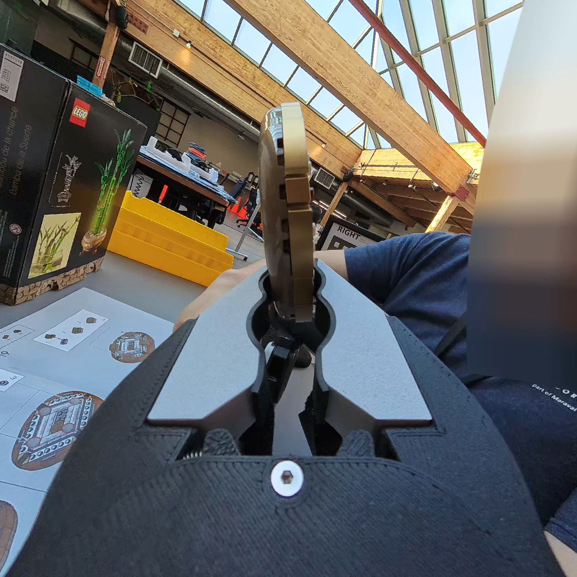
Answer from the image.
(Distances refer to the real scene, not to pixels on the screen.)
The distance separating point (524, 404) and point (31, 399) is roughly 47 cm.
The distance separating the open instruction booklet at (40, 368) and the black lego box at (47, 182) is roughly 20 cm.
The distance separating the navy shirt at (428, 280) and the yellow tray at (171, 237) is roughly 52 cm.
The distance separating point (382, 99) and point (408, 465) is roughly 551 cm.
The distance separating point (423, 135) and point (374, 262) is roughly 553 cm.
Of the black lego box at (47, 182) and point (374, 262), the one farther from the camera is point (374, 262).
